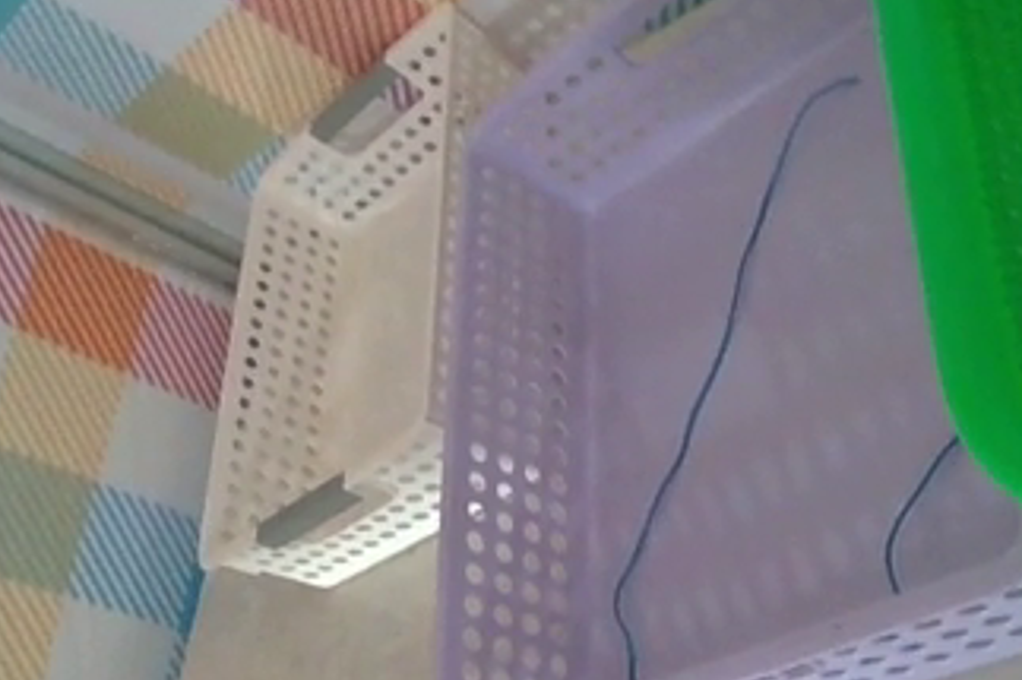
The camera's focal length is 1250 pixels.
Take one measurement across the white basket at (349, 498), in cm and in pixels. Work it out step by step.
True size ≈ 32.3 cm
Edges: (307, 584), (400, 42)
Apparent size = sqrt((400 - 307)^2 + (584 - 42)^2) = 550 px
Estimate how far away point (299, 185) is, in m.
0.819
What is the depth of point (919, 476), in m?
0.449
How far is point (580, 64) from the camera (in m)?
0.587
